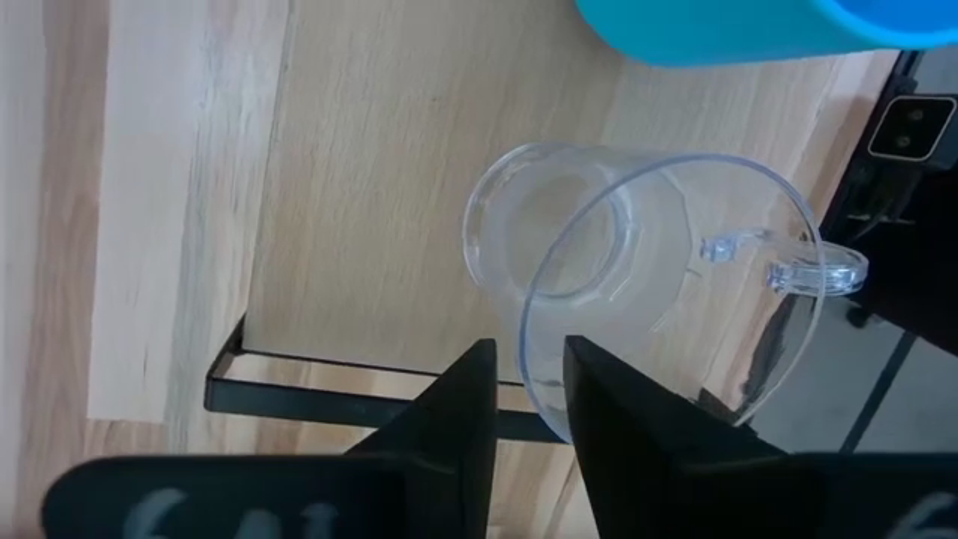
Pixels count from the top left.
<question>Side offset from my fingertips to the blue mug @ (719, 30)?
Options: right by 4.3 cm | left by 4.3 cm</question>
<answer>right by 4.3 cm</answer>
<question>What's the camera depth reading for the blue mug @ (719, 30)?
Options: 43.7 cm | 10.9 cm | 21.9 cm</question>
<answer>10.9 cm</answer>
